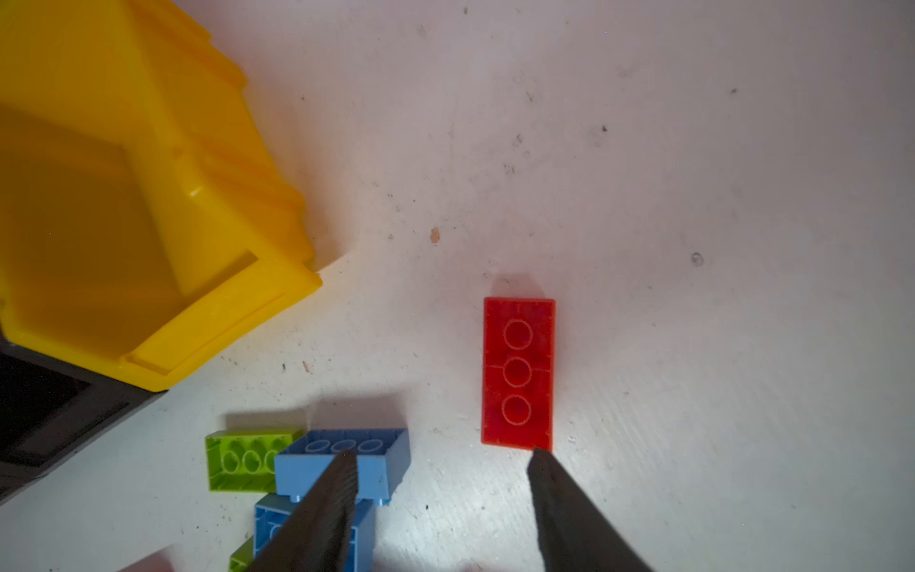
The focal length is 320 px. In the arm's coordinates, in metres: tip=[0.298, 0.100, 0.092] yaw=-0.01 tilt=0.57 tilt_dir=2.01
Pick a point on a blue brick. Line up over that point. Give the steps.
Blue brick: pixel (382, 445)
Where the gripper would land: (476, 389)
Offset right in the image ≈ -0.048 m
Offset up in the image ≈ -0.026 m
Image right, in the arm's axes = (cos(yaw), sin(yaw)) = (cos(-0.01), sin(-0.01)) = (1.000, -0.010)
Image up, in the arm's axes = (-sin(yaw), cos(yaw)) = (0.010, 1.000)
Move = offset right * image right + offset up * image up = -0.048 * (1.000, -0.010) + (-0.026) * (0.010, 1.000) = (-0.048, -0.026) m
New position = tip + move = (0.298, 0.100) + (-0.048, -0.026) = (0.250, 0.074) m
Distance to move = sqrt((-0.048)^2 + (-0.026)^2) = 0.055 m
Already lined up (within 0.02 m)? 0.055 >= 0.02, so no
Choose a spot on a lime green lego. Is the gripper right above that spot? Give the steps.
Lime green lego: pixel (239, 451)
Where the gripper would land: (476, 389)
Offset right in the image ≈ -0.146 m
Offset up in the image ≈ -0.042 m
Image right, in the arm's axes = (cos(yaw), sin(yaw)) = (cos(-0.01), sin(-0.01)) = (1.000, -0.010)
Image up, in the arm's axes = (-sin(yaw), cos(yaw)) = (0.010, 1.000)
Move = offset right * image right + offset up * image up = -0.146 * (1.000, -0.010) + (-0.042) * (0.010, 1.000) = (-0.146, -0.041) m
New position = tip + move = (0.298, 0.100) + (-0.146, -0.041) = (0.152, 0.059) m
Distance to move = sqrt((-0.146)^2 + (-0.041)^2) = 0.152 m
Lined up (within 0.02 m)? 0.152 >= 0.02, so no
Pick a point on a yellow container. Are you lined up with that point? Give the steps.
Yellow container: pixel (157, 251)
Where the gripper would land: (476, 389)
Offset right in the image ≈ -0.219 m
Offset up in the image ≈ 0.077 m
Image right, in the arm's axes = (cos(yaw), sin(yaw)) = (cos(-0.01), sin(-0.01)) = (1.000, -0.010)
Image up, in the arm's axes = (-sin(yaw), cos(yaw)) = (0.010, 1.000)
Move = offset right * image right + offset up * image up = -0.219 * (1.000, -0.010) + 0.077 * (0.010, 1.000) = (-0.218, 0.079) m
New position = tip + move = (0.298, 0.100) + (-0.218, 0.079) = (0.080, 0.179) m
Distance to move = sqrt((-0.218)^2 + 0.079^2) = 0.232 m
Lined up (within 0.02 m)? 0.232 >= 0.02, so no
